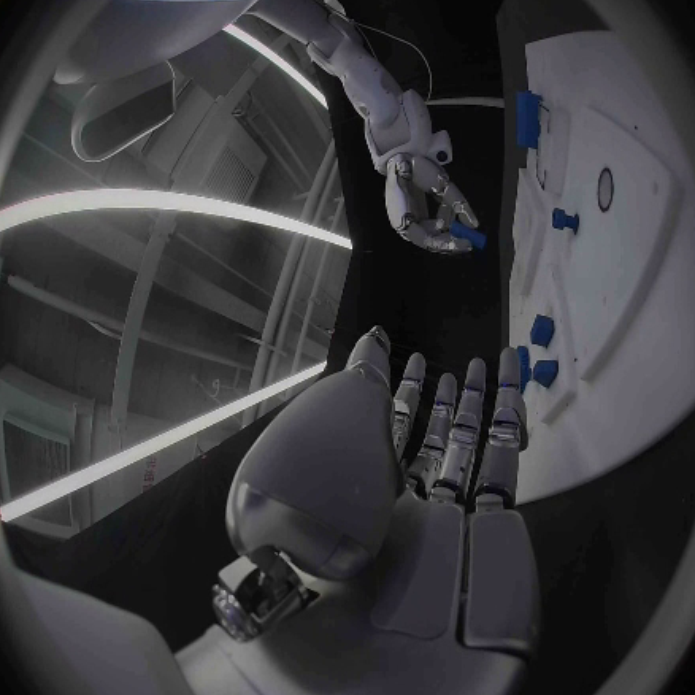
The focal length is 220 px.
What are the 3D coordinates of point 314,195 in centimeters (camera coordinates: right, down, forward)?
(-39.2, -145.1, 235.1)

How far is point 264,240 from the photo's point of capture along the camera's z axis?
2383 millimetres

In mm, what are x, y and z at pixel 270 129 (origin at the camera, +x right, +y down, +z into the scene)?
(-952, -2156, 2082)

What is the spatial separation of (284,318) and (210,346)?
86.4 centimetres

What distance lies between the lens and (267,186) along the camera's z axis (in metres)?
2.275

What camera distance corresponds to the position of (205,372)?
2174 millimetres

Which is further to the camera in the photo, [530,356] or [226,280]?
[226,280]

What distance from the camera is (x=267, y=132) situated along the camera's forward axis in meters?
2.070

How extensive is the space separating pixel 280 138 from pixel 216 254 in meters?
1.445

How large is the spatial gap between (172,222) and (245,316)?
3.417 ft

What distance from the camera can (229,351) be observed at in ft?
7.433

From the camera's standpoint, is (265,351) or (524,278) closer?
(524,278)

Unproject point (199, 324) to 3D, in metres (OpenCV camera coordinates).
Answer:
(-1.535, -0.199, 1.945)

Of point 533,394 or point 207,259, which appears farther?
point 207,259

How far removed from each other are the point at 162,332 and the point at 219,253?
2.852 feet

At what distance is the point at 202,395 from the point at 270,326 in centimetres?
107.5

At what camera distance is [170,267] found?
4.783 ft

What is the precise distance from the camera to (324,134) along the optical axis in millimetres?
2545

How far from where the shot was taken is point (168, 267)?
1.449m

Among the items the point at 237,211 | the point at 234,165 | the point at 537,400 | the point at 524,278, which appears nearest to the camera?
the point at 537,400

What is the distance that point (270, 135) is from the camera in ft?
6.926

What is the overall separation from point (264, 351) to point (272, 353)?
0.106 meters

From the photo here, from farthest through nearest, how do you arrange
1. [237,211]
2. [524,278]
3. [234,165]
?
[234,165] → [237,211] → [524,278]
